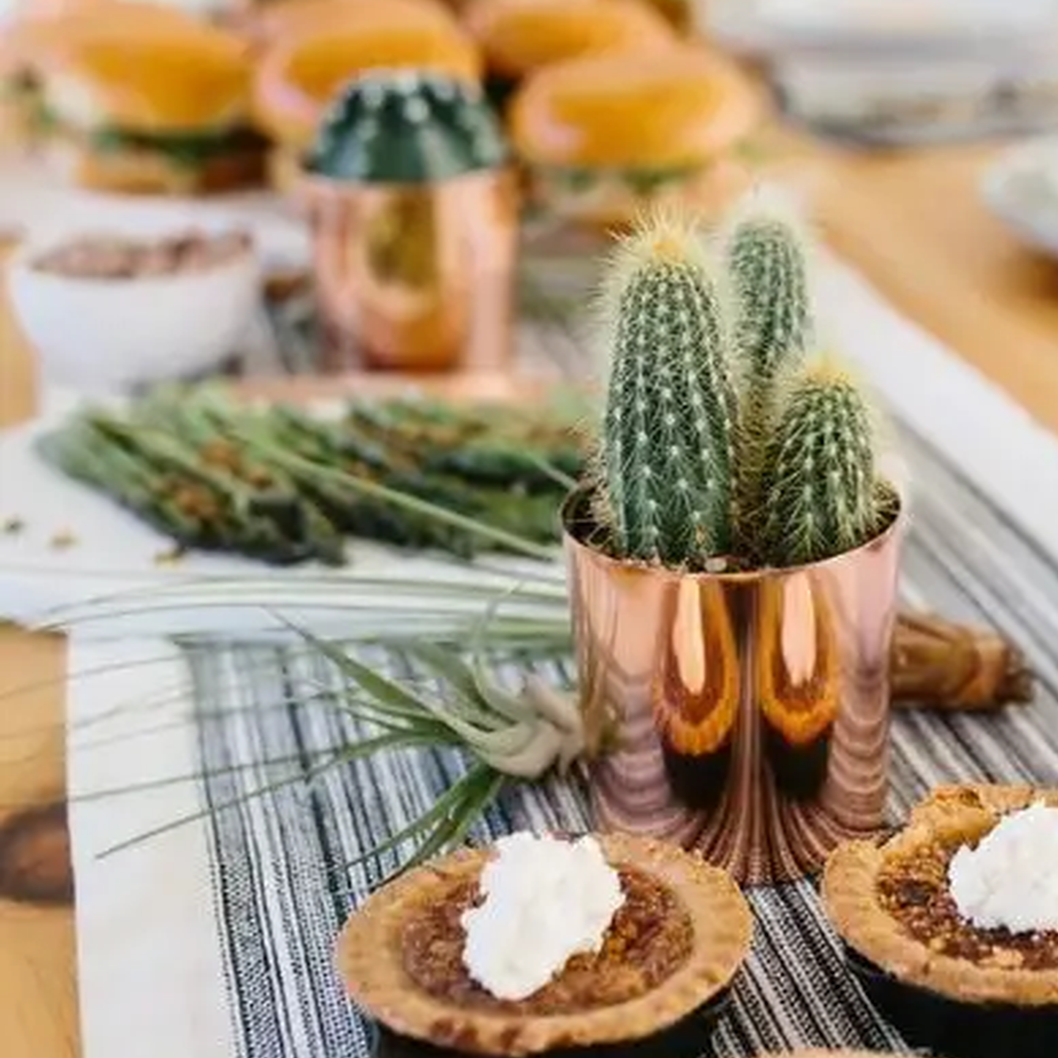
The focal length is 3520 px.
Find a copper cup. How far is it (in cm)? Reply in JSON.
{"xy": [738, 700], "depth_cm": 109.5}
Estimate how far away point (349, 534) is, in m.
1.307
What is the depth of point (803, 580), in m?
1.086
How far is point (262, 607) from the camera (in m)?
1.256
